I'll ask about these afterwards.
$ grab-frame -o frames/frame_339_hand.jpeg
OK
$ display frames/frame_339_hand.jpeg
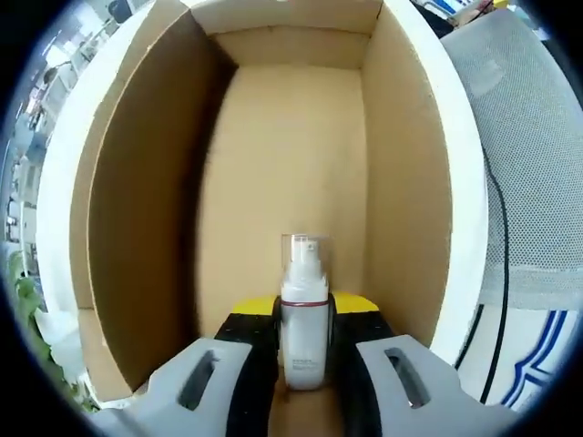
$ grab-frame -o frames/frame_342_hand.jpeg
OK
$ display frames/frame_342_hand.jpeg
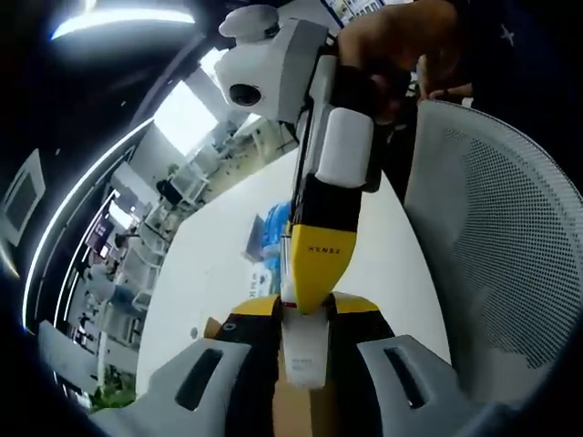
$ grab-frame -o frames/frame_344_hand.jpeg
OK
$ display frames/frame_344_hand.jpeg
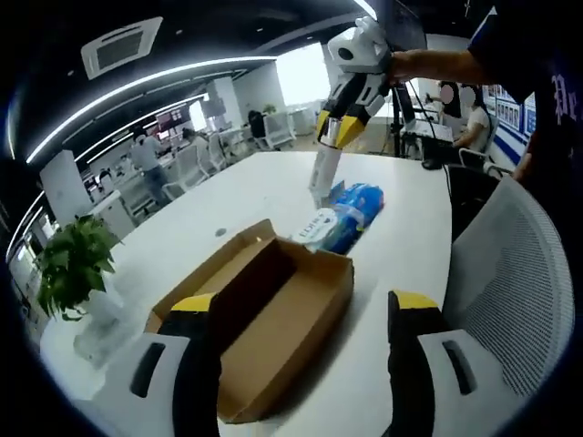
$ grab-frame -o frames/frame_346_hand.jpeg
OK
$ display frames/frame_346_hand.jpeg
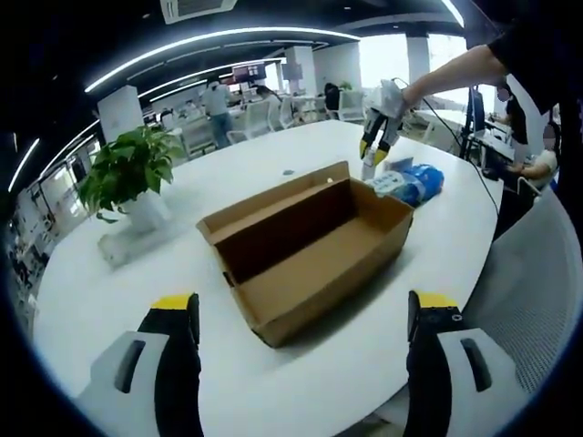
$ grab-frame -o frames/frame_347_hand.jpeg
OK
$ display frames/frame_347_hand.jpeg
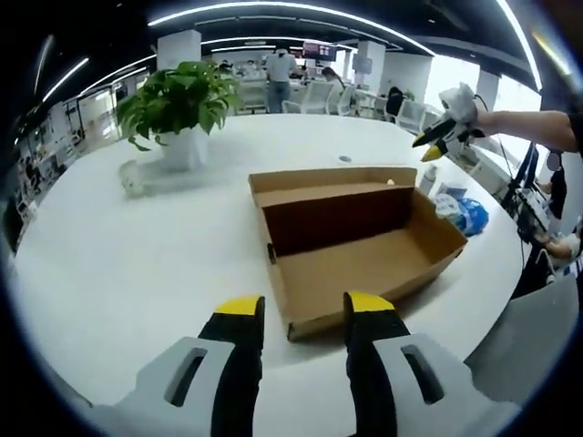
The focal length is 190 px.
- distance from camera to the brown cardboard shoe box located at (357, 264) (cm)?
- About 29.2 cm.
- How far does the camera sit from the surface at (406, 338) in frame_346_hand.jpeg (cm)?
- About 19.9 cm.
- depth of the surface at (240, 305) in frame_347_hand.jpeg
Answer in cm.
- About 9.1 cm.
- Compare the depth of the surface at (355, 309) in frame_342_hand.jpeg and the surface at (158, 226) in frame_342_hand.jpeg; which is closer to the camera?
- The surface at (355, 309) in frame_342_hand.jpeg.
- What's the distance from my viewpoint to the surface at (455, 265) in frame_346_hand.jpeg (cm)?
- About 27.1 cm.
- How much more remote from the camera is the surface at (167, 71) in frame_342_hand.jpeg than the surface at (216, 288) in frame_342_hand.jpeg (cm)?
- About 252.0 cm.
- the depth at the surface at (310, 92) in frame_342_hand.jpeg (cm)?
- About 10.0 cm.
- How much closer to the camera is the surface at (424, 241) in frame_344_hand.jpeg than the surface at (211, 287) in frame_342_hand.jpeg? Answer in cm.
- 14.2 cm.
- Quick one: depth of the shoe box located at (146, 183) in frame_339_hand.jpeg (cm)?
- About 9.3 cm.
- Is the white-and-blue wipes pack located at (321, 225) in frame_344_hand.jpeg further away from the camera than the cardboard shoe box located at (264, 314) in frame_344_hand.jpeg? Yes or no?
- Yes.
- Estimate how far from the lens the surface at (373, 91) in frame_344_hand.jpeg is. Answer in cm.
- About 21.1 cm.
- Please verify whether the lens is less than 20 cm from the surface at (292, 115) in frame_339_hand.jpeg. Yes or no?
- Yes.
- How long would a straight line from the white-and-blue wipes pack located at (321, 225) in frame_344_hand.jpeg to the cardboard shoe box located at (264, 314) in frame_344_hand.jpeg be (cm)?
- About 20.9 cm.
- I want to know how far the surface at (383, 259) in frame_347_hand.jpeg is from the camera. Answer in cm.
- About 30.1 cm.
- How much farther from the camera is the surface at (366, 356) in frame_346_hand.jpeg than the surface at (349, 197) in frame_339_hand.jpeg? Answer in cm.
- 5.2 cm.
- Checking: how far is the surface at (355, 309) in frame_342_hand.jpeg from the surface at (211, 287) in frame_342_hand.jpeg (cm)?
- About 54.9 cm.
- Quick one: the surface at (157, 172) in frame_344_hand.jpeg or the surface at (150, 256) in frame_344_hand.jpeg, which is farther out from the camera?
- The surface at (157, 172) in frame_344_hand.jpeg.
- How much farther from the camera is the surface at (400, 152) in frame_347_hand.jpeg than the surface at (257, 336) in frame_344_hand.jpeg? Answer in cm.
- 42.3 cm.
